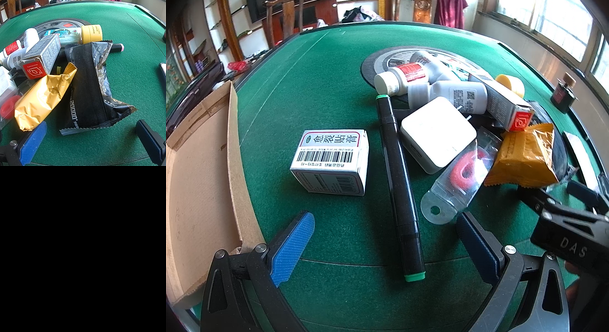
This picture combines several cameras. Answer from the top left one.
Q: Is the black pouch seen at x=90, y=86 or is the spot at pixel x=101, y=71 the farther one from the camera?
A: The spot at pixel x=101, y=71.
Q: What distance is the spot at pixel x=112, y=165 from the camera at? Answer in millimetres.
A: 82 millimetres.
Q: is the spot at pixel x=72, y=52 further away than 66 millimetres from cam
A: Yes.
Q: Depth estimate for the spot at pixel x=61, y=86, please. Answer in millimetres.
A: 92 millimetres.
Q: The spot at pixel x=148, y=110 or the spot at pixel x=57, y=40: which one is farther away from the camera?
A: The spot at pixel x=57, y=40.
